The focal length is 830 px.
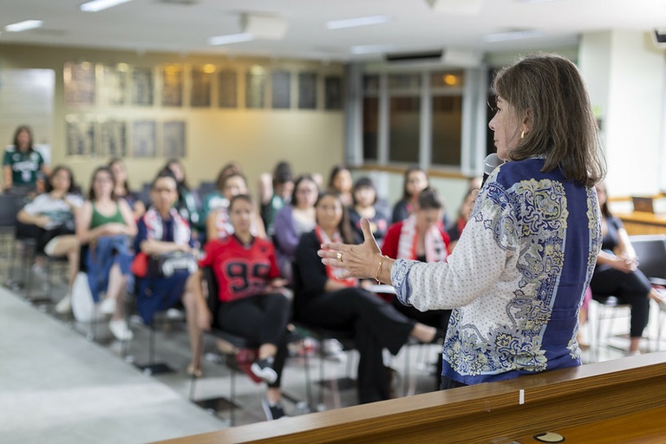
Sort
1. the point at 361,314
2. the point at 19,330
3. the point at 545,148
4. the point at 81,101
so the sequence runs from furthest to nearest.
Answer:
the point at 81,101 → the point at 19,330 → the point at 361,314 → the point at 545,148

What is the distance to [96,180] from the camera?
6.47 metres

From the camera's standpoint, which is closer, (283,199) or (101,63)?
(283,199)

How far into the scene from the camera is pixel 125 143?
39.2 feet

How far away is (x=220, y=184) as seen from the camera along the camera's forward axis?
6.95m

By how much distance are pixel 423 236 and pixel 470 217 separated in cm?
310

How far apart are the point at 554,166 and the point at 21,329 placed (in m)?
4.57

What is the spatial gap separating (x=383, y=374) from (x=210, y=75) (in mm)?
8983

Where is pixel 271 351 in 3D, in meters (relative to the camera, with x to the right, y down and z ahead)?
(-0.32, 0.68, 4.33)

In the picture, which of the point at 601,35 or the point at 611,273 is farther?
the point at 601,35

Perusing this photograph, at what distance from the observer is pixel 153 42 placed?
10.8 metres

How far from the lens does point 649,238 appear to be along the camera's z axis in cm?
560

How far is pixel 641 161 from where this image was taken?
9305 millimetres

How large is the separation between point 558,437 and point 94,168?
35.1 ft

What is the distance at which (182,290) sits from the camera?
219 inches

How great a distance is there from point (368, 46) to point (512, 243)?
9.68m

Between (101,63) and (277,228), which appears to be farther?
(101,63)

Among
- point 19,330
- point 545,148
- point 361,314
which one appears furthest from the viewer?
point 19,330

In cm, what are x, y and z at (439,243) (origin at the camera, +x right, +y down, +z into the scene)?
(63, 13, 491)

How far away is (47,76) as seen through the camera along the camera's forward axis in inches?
436

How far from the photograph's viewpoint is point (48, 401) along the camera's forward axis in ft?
15.0

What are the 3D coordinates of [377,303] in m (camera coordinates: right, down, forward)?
(0.23, 0.43, 4.37)

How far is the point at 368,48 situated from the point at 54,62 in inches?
170
